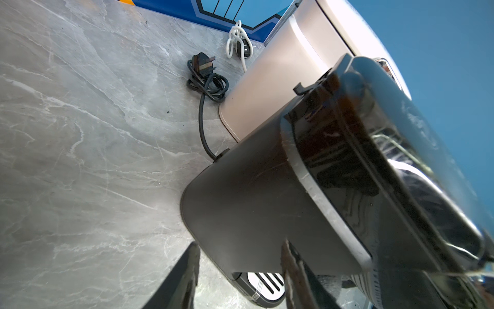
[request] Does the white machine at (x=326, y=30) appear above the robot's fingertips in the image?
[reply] Yes.
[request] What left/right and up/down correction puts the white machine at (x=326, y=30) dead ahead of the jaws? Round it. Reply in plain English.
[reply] 0.10 m to the right and 0.12 m up, then it's aligned.
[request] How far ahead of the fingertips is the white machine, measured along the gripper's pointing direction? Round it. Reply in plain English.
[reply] Estimated 0.18 m.
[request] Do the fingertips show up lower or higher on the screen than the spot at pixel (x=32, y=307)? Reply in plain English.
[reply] The fingertips are higher in the frame.
